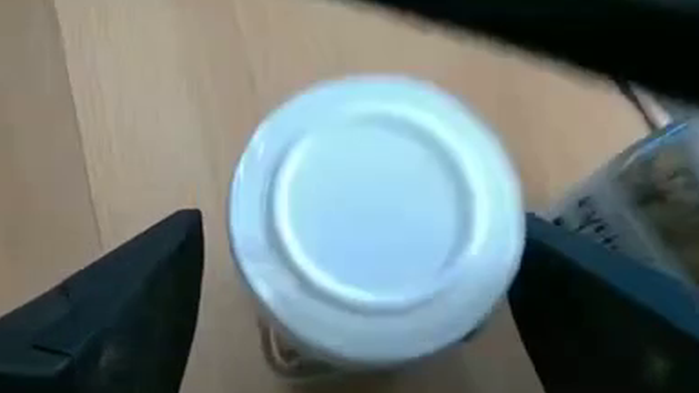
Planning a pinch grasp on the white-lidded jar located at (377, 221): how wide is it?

4.6cm

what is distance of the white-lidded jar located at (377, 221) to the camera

8.8cm

